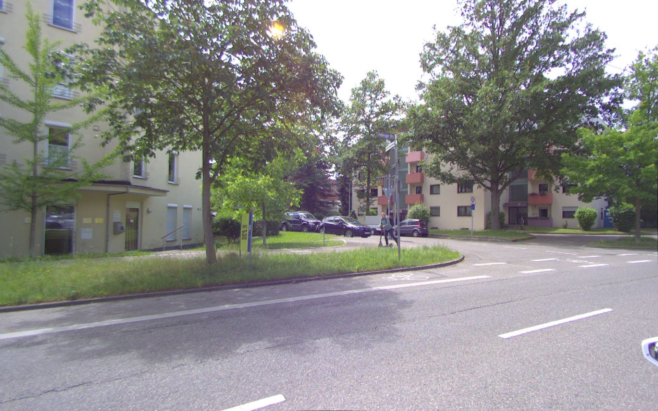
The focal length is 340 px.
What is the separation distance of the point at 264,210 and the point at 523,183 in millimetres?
36346

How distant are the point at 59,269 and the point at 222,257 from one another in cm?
349

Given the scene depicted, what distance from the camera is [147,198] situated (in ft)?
59.1

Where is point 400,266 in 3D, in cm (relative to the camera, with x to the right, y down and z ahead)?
(205, 169, 1010)

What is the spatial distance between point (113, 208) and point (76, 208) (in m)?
1.42

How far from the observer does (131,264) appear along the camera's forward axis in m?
8.06

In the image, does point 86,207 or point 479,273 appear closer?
point 479,273

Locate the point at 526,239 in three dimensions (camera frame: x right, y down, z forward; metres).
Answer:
(12.90, 2.01, 22.27)

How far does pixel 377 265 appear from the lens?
9799 millimetres

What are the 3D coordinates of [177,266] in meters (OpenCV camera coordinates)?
(-3.68, 1.35, 8.09)

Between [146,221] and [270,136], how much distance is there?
10.9m

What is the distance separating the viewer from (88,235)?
1492 cm

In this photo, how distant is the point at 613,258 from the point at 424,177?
3175 centimetres

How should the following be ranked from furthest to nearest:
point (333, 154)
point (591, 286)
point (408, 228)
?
point (333, 154) → point (408, 228) → point (591, 286)

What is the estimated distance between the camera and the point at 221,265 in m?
8.35

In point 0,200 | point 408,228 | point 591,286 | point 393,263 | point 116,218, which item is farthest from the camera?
point 408,228

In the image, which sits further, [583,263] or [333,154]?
[333,154]

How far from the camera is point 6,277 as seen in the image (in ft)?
21.5

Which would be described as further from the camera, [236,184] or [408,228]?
[408,228]

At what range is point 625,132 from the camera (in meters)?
19.0

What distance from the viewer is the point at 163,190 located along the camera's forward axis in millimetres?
17266

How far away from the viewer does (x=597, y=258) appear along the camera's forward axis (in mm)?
12804

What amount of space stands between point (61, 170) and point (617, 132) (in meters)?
27.5
